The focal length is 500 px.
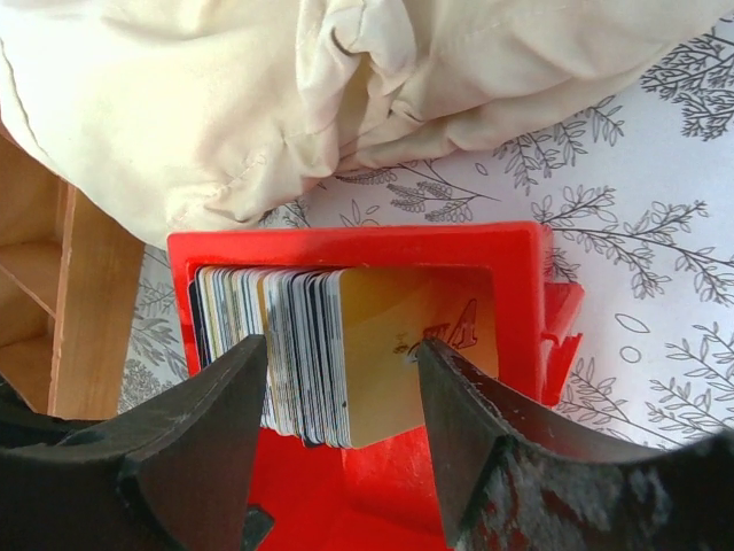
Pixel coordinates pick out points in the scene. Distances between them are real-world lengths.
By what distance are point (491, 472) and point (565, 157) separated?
129 millimetres

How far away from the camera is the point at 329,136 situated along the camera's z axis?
17.5 cm

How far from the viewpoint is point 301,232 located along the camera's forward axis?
14.3cm

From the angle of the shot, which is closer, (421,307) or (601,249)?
(421,307)

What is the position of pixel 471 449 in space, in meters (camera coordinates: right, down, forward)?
(0.018, 0.031, 0.088)

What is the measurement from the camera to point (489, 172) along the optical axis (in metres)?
0.186

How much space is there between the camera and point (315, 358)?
0.466 feet

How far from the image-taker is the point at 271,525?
18.3 centimetres

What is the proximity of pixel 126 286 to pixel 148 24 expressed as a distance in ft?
0.548

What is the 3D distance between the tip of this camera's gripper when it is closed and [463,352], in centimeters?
4.1

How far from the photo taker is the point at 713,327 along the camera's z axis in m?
0.162

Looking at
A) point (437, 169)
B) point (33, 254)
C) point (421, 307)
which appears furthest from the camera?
point (33, 254)

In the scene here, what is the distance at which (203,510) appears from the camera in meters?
0.082

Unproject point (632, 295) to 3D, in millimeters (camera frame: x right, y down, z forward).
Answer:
(90, 7, 172)

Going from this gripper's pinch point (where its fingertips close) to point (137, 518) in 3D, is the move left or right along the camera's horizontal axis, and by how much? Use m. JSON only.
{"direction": "left", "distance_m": 0.020}

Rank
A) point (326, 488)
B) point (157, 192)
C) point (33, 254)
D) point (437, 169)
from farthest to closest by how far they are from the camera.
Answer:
point (33, 254)
point (326, 488)
point (157, 192)
point (437, 169)

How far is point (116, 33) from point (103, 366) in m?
0.216

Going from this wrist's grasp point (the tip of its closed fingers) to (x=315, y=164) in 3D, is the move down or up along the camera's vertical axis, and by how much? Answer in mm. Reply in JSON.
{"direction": "up", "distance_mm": 62}

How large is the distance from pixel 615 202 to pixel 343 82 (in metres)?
0.098

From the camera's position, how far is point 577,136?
0.170 meters

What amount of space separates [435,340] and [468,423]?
4.6 centimetres

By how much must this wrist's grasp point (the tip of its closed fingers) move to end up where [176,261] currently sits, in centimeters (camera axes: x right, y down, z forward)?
(-5.9, -2.5, 2.0)

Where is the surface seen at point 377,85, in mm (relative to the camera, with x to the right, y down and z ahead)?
(4, -68, 178)

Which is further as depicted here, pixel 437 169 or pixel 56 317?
pixel 56 317

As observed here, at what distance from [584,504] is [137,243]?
0.942ft

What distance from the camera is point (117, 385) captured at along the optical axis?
1.104 ft

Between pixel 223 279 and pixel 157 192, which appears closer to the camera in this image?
pixel 223 279
